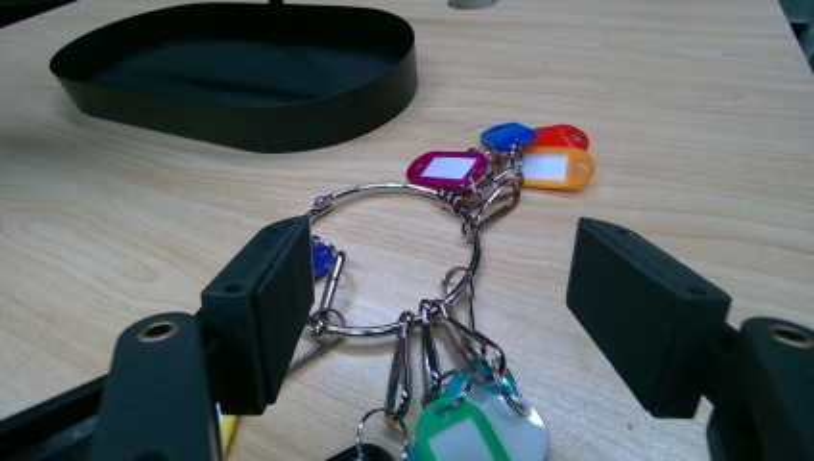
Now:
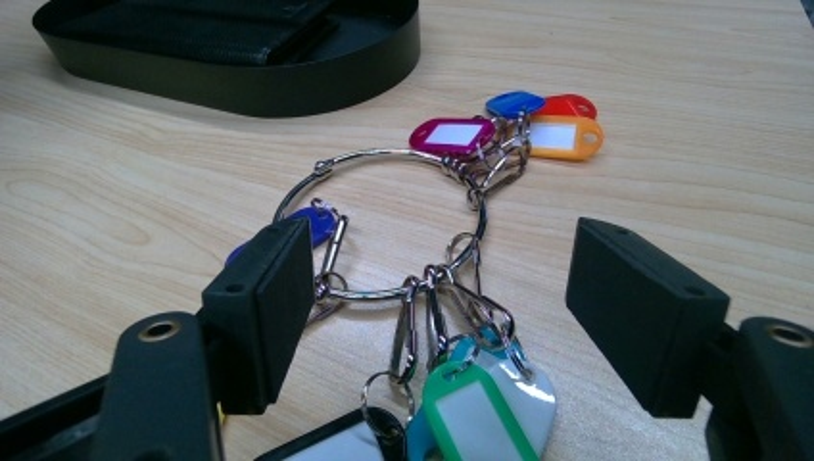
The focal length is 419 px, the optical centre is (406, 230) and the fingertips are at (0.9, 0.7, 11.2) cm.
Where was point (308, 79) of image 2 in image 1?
[308, 116]
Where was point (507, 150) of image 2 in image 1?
[501, 183]
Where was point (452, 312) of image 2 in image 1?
[446, 346]
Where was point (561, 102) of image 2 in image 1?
[553, 133]
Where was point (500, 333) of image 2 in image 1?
[491, 368]
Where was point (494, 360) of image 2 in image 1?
[486, 395]
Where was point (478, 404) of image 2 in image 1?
[471, 441]
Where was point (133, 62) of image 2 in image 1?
[142, 102]
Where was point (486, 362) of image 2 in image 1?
[479, 396]
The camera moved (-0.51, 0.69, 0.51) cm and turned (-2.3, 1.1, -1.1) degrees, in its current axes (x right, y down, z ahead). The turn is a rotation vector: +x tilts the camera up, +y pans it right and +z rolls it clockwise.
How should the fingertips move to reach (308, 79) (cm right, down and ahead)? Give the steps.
In image 1: (308, 116)
Lens distortion: small
With the camera's turn undone = (308, 116) rotated by (2.3, -1.1, 1.1) degrees = (301, 95)
Parallax in y = 95 - 79 = 16 px
Pixels from centre = 95 - 230 = -135 px
Depth = (focal length × move down - pixels from centre × move ahead) / parallax = (419 × 0.69 - (-135) × 0.51) / 16 = (289.11 - (-68.85)) / 16 = 357.96 / 16 = 22.4 cm
Right of the camera = (x - centre x) × depth / focal length = (308 - 406) × 22.4 / 419 = -5.2 cm
Down from the camera = (y - centre y) × depth / focal length = (79 - 230) × 22.4 / 419 = -8.1 cm
From the fingertips = (right, down, depth) - fingertips = (-5.2, -8.1, 22.4) - (0.9, 0.7, 11.2) = (-6.1, -8.8, 11.2) cm
If I closed now, would that point be between the fingertips? no
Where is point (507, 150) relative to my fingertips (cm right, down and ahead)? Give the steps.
In image 1: (501, 183)
Lens distortion: small
With the camera's turn undone = (501, 183) rotated by (2.3, -1.1, 1.1) degrees = (494, 168)
Parallax in y = 168 - 150 = 18 px
Pixels from centre = 168 - 230 = -62 px
Depth = (focal length × move down - pixels from centre × move ahead) / parallax = (419 × 0.69 - (-62) × 0.51) / 18 = (289.11 - (-31.62)) / 18 = 320.73 / 18 = 17.8 cm
Right of the camera = (x - centre x) × depth / focal length = (507 - 406) × 17.8 / 419 = 4.3 cm
Down from the camera = (y - centre y) × depth / focal length = (150 - 230) × 17.8 / 419 = -3.4 cm
From the fingertips = (right, down, depth) - fingertips = (4.3, -3.4, 17.8) - (0.9, 0.7, 11.2) = (3.4, -4.1, 6.6) cm
If I closed now, would that point be between the fingertips? no
